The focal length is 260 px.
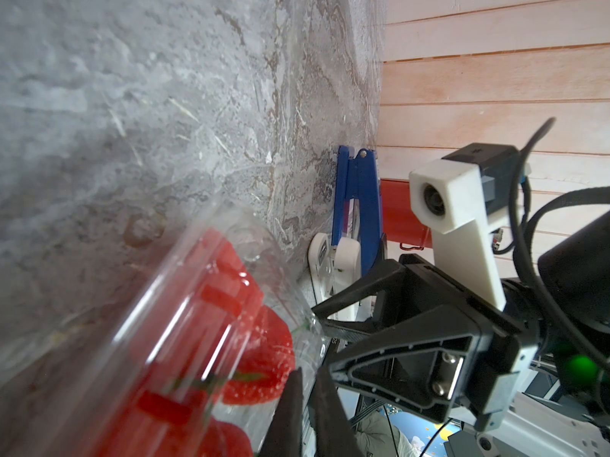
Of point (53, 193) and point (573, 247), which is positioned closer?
point (53, 193)

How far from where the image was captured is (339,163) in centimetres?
24.9

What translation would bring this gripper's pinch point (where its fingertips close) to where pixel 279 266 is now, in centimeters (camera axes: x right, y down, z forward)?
(-1.8, -2.9, 7.2)

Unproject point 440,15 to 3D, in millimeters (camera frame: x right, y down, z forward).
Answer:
(208, -306, 395)

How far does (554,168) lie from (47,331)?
2.015ft

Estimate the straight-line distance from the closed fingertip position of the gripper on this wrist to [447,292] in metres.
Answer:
0.107

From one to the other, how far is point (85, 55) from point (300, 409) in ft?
0.336

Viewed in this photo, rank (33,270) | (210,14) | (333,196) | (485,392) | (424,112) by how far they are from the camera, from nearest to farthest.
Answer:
(33,270) → (210,14) → (485,392) → (333,196) → (424,112)

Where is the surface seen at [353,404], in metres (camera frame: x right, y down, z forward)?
(0.075, 0.251, 0.383)

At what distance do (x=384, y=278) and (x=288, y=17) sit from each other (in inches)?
6.30

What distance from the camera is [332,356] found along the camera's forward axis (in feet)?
0.462

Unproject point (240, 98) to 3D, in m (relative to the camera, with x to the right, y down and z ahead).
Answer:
(-0.028, -0.052, 0.112)

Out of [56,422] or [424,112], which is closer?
[56,422]

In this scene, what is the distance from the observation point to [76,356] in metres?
0.068

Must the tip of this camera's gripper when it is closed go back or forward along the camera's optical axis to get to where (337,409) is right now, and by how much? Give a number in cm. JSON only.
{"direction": "back", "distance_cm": 2.3}

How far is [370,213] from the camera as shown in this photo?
0.824 ft

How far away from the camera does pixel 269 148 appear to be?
138 mm

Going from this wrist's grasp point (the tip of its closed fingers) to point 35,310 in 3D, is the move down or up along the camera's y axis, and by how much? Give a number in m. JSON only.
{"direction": "up", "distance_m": 0.035}

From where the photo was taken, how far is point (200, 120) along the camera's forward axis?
95 millimetres

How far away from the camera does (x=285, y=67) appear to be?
0.142 metres

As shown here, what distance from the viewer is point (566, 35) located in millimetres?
354

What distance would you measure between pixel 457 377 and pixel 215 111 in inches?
6.78

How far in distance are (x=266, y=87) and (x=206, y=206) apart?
66 millimetres

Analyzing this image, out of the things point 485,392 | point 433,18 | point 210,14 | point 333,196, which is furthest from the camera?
point 433,18

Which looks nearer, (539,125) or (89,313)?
(89,313)

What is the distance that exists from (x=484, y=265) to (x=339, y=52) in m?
0.185

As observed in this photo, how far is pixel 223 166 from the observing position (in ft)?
0.356
